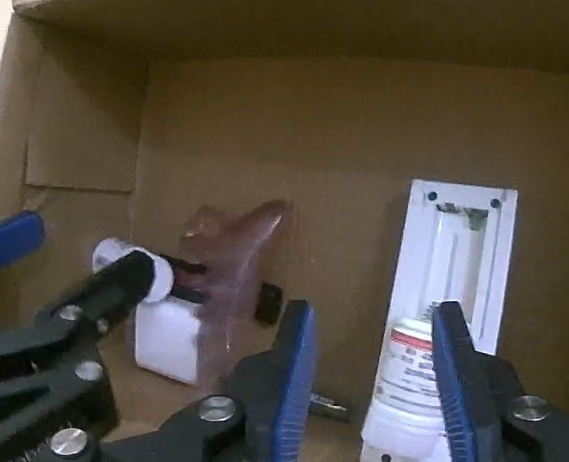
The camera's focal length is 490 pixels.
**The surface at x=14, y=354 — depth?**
0.119 m

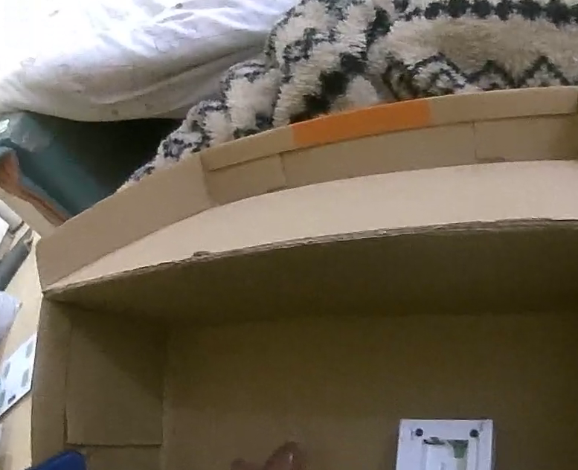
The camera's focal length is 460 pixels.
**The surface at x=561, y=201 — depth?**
0.136 m

